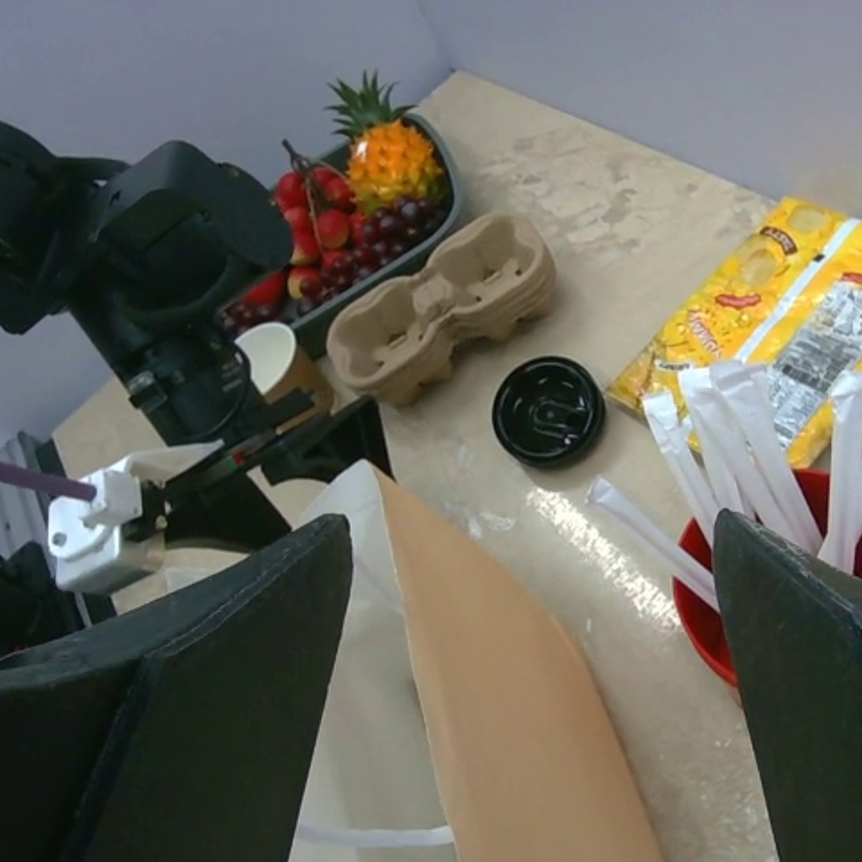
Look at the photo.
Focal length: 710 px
So how far is the black lid at [548, 413] from the yellow snack bag at [823, 295]?
Answer: About 0.227 m.
